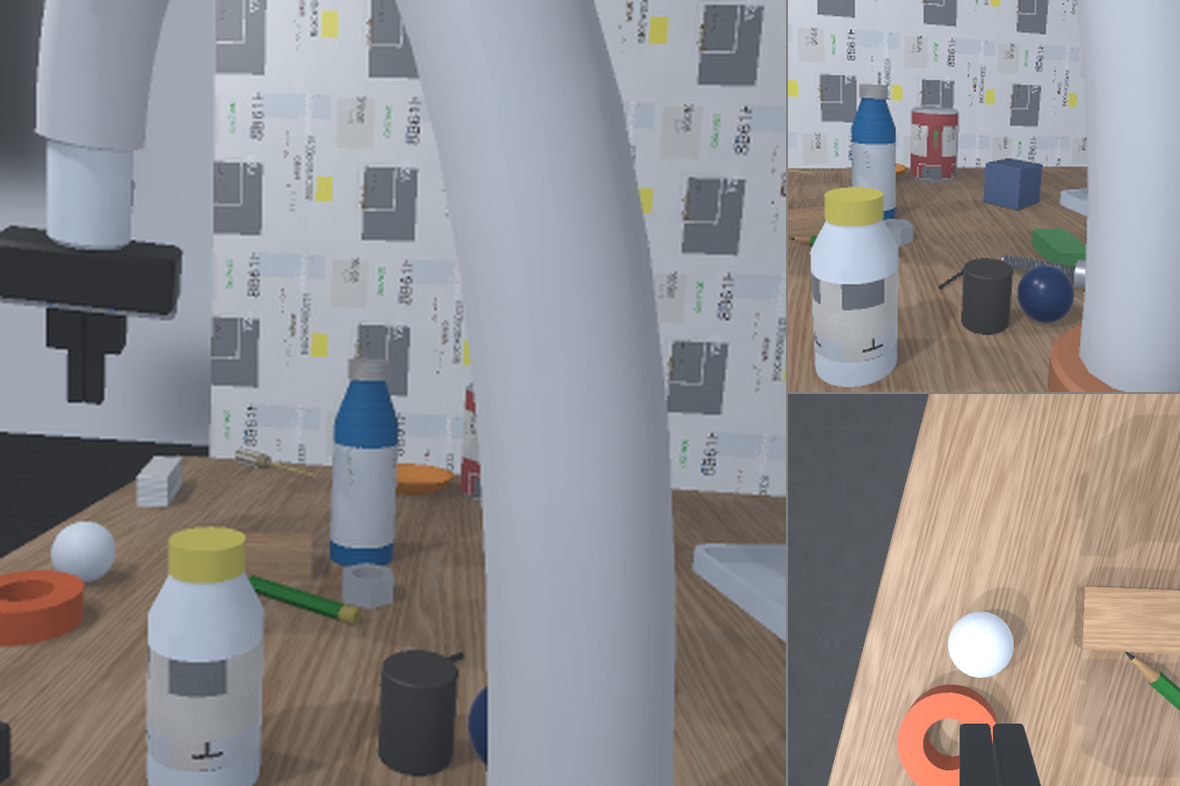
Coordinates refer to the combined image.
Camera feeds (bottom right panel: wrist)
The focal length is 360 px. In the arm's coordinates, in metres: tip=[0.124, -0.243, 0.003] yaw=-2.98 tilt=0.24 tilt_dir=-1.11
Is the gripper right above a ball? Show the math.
Ball: at (980, 644)
Going straight down, the gripper lands at: (988, 673)
Error right in the picture ≈ -0.004 m
Error up in the picture ≈ 0.017 m
Picture right, in the arm's axes = (cos(yaw), sin(yaw)) = (cos(-2.98), sin(-2.98)) = (-0.987, -0.161)
Picture up, in the arm's axes = (-sin(yaw), cos(yaw)) = (0.161, -0.987)
Move = error right * picture right + error up * picture up = -0.004 * (-0.987, -0.161) + 0.017 * (0.161, -0.987) = (0.007, -0.016) m
Target = tip + move = (0.124, -0.243) + (0.007, -0.016) = (0.131, -0.259) m
Distance to move = sqrt(0.007^2 + (-0.016)^2) = 0.017 m
Lined up (within 0.02 m)? 0.017 < 0.02, so yes
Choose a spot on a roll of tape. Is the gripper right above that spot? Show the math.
Roll of tape: at (919, 745)
Going straight down, the gripper lands at: (988, 673)
Error right in the picture ≈ -0.043 m
Error up in the picture ≈ -0.048 m
Picture right, in the arm's axes = (cos(yaw), sin(yaw)) = (cos(-2.98), sin(-2.98)) = (-0.987, -0.161)
Picture up, in the arm's axes = (-sin(yaw), cos(yaw)) = (0.161, -0.987)
Move = error right * picture right + error up * picture up = -0.043 * (-0.987, -0.161) + (-0.048) * (0.161, -0.987) = (0.035, 0.054) m
Target = tip + move = (0.124, -0.243) + (0.035, 0.054) = (0.159, -0.189) m
Distance to move = sqrt(0.035^2 + 0.054^2) = 0.064 m
Lined up (within 0.02 m)? 0.064 >= 0.02, so no
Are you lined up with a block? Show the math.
Block: at (1151, 621)
Going straight down, the gripper lands at: (988, 673)
Error right in the picture ≈ 0.095 m
Error up in the picture ≈ 0.029 m
Picture right, in the arm's axes = (cos(yaw), sin(yaw)) = (cos(-2.98), sin(-2.98)) = (-0.987, -0.161)
Picture up, in the arm's axes = (-sin(yaw), cos(yaw)) = (0.161, -0.987)
Move = error right * picture right + error up * picture up = 0.095 * (-0.987, -0.161) + 0.029 * (0.161, -0.987) = (-0.089, -0.044) m
Target = tip + move = (0.124, -0.243) + (-0.089, -0.044) = (0.035, -0.287) m
Distance to move = sqrt((-0.089)^2 + (-0.044)^2) = 0.099 m
Lined up (within 0.02 m)? 0.099 >= 0.02, so no
